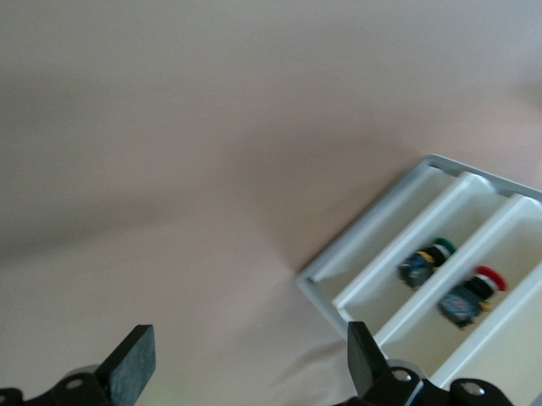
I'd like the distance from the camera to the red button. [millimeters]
390 millimetres

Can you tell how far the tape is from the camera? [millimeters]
This photo doesn't show any tape.

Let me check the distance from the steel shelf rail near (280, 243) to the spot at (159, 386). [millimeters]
I can't see the steel shelf rail here.

